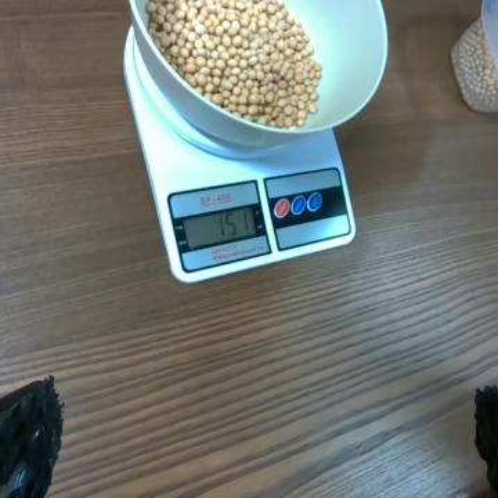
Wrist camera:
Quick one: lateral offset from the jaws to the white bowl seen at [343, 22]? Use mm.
46 millimetres right.

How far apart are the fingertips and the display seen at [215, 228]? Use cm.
About 22.9 centimetres.

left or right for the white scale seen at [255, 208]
Left.

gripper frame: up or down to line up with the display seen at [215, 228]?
Down.

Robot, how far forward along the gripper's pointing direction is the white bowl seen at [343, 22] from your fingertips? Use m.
About 0.288 metres.

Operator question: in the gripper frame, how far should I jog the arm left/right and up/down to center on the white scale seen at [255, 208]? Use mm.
18 millimetres left and 45 millimetres down.

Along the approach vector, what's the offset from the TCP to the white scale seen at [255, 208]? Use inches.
About 9.3 inches.

